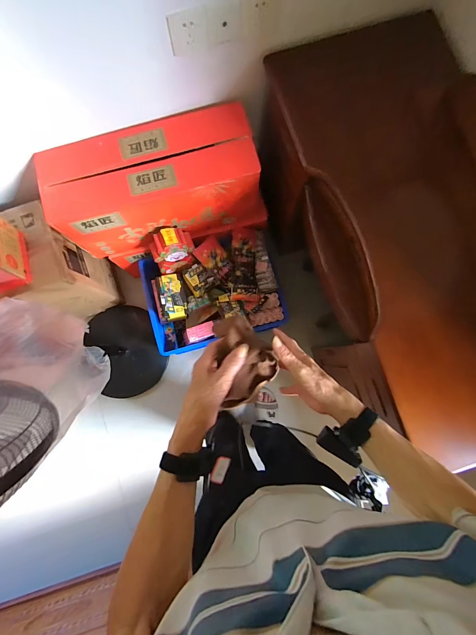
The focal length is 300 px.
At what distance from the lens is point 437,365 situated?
0.805 m

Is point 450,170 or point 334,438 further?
point 450,170

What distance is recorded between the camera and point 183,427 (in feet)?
1.361

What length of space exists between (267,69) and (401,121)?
386 millimetres

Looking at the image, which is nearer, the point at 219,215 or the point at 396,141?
the point at 396,141

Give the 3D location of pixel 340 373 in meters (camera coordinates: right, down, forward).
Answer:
(0.346, 0.188, 1.002)

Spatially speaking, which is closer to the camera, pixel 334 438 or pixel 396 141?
pixel 334 438

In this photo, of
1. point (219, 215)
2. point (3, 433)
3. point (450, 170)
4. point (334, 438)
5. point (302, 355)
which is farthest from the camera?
point (219, 215)

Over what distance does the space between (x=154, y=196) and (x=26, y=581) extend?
1.705 metres

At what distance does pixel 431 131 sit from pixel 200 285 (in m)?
0.797

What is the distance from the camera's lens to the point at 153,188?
0.847 metres

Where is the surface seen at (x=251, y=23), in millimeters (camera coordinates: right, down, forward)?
(33, -694, 701)

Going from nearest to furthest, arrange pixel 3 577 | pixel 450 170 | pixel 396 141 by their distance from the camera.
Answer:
1. pixel 450 170
2. pixel 396 141
3. pixel 3 577

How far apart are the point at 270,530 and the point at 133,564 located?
0.162 metres

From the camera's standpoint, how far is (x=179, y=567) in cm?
35.8

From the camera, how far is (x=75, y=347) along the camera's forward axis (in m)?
0.671

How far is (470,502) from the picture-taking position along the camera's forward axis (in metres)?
0.350

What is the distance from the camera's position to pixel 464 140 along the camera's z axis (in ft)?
2.255

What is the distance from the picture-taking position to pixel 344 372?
3.234 feet

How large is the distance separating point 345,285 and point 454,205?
0.311 m

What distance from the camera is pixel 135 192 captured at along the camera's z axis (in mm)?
842

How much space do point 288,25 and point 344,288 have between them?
0.680 m

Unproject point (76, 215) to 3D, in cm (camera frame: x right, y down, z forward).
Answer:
(-49.3, -31.0, 90.3)
